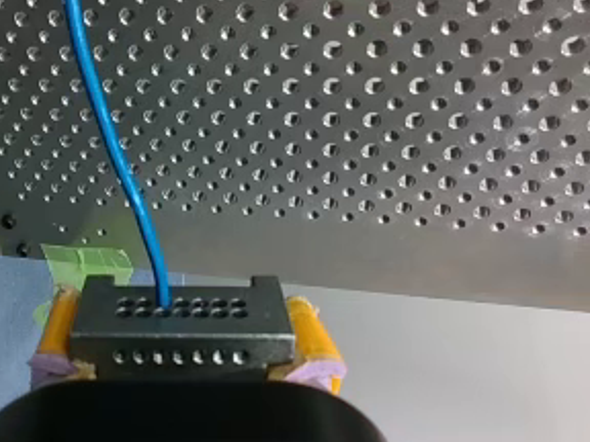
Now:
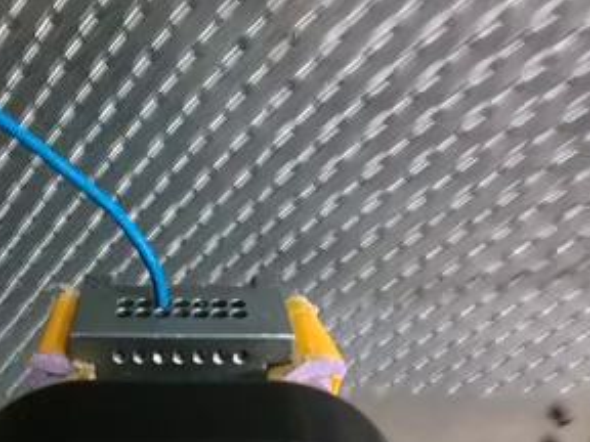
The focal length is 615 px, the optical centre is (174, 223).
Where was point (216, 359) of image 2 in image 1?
moved
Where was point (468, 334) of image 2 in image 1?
out of view
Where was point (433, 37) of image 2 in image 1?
out of view
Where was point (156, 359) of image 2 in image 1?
moved
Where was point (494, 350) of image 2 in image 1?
out of view
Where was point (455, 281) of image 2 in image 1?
out of view
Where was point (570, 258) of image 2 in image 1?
out of view
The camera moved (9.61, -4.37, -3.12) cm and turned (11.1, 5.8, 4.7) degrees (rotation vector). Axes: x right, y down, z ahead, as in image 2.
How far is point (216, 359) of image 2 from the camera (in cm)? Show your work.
Same point in image 1: it moved, so can't triangulate
Depth by eye ≈ 11.8 cm
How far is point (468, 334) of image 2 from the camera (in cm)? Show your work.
Same point in image 1: out of view, so can't triangulate
Depth by eye ≈ 32.2 cm
